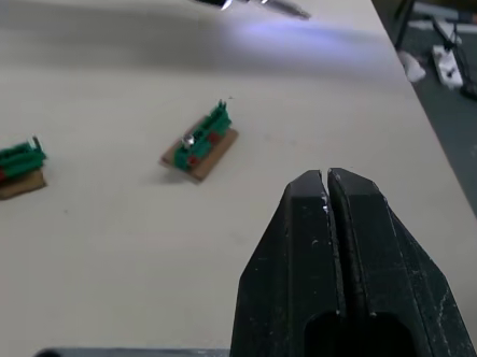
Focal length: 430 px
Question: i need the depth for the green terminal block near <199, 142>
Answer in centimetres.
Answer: 23.5 centimetres

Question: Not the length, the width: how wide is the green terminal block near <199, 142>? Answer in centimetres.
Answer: 1.5 centimetres

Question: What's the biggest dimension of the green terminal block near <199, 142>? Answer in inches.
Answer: 1.7 inches

